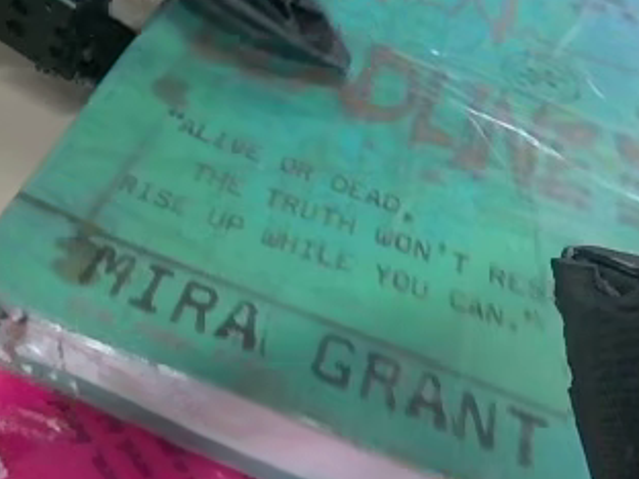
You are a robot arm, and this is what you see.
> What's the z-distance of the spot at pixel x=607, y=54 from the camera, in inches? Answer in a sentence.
In this image, the depth of the spot at pixel x=607, y=54 is roughly 10.8 in.
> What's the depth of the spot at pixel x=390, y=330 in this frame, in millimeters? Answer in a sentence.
The spot at pixel x=390, y=330 lies at roughly 187 mm from the camera.
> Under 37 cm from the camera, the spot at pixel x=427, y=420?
yes
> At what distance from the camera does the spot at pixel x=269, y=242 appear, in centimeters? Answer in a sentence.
The depth of the spot at pixel x=269, y=242 is 19.3 cm.
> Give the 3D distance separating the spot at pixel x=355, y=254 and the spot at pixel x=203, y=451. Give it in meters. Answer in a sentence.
The Euclidean distance from the spot at pixel x=355, y=254 to the spot at pixel x=203, y=451 measures 0.058 m.
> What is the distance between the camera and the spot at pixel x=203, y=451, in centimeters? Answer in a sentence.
From where the picture was taken, the spot at pixel x=203, y=451 is about 18.3 cm away.
